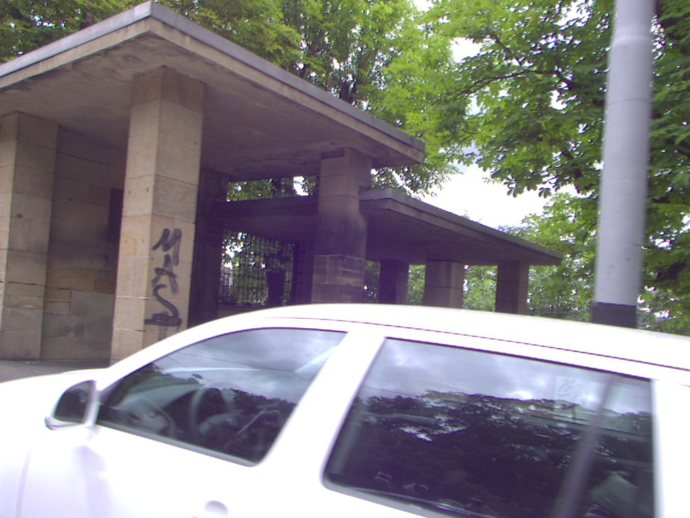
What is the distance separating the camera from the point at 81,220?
8.63m

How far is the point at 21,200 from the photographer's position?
777 centimetres

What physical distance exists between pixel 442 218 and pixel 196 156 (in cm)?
405

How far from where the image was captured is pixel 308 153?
859cm

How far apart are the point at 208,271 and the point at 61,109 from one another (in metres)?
3.42

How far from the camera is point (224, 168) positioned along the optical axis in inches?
390

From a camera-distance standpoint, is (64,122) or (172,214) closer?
(172,214)

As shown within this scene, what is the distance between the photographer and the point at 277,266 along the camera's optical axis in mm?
13750

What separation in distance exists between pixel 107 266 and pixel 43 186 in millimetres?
1455

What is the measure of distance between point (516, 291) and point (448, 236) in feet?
11.4

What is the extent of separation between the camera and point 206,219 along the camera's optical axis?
395 inches

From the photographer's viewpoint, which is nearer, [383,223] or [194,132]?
[194,132]

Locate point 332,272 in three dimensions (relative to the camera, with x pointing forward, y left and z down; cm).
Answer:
(812, 17, 17)

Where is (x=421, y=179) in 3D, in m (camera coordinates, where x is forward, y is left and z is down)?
(15.03, -1.85, -1.83)

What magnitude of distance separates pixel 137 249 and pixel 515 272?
28.5 feet

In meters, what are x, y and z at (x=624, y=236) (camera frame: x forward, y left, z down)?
(3.37, -1.53, -0.12)

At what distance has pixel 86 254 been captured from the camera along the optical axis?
8.68 m

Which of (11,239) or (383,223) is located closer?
(11,239)

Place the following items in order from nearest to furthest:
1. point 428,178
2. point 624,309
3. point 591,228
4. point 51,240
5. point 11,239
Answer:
1. point 624,309
2. point 11,239
3. point 51,240
4. point 591,228
5. point 428,178

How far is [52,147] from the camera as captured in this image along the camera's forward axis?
8110 mm

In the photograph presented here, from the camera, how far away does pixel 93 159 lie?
8796mm

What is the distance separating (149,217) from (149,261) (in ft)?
1.33

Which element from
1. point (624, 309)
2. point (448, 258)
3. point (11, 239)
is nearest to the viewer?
point (624, 309)
